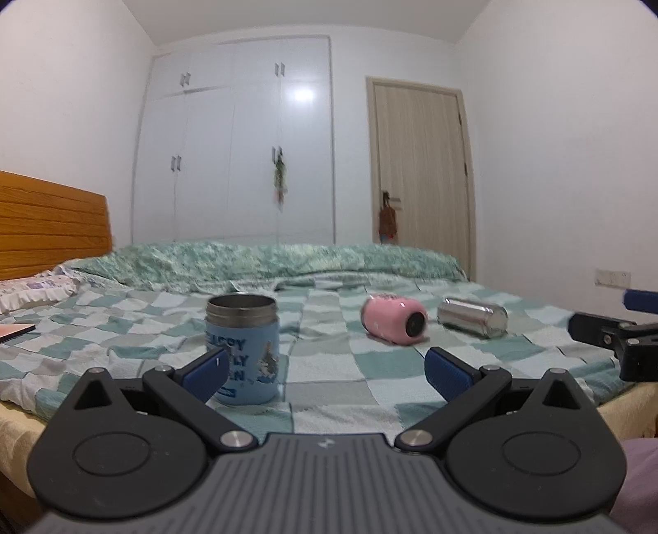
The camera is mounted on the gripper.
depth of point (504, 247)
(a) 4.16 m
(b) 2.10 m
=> b
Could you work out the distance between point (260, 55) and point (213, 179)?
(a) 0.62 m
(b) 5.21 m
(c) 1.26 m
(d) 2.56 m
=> c
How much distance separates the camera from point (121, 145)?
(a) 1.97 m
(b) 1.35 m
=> a
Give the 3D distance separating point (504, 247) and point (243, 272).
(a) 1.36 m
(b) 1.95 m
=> b
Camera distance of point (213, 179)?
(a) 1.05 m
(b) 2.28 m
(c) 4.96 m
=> b
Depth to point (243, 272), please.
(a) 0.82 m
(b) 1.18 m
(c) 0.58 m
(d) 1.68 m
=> b
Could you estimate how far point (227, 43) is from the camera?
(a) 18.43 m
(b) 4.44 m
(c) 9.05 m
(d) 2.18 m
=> d
